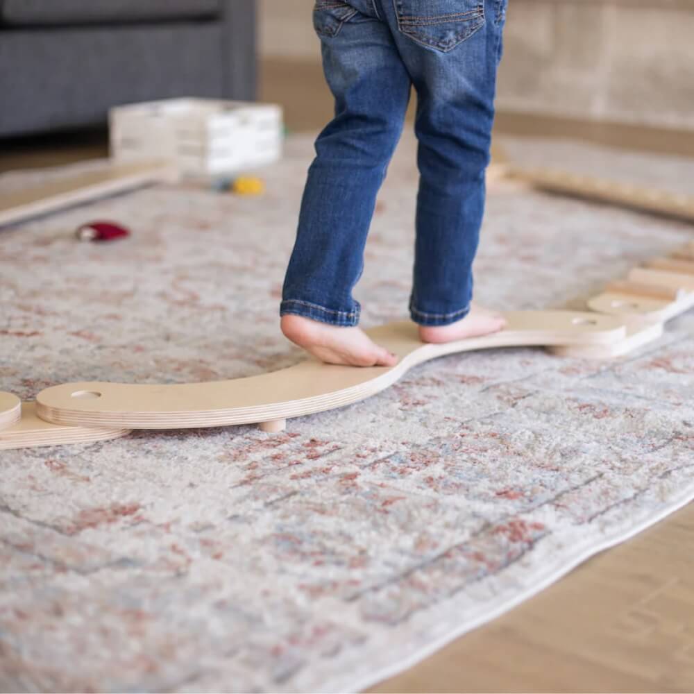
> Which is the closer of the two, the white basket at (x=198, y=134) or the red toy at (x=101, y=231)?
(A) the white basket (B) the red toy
(B) the red toy
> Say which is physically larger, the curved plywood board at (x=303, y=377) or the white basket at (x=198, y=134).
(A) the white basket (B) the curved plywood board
(B) the curved plywood board
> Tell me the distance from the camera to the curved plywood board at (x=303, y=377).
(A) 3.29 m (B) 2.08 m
(B) 2.08 m
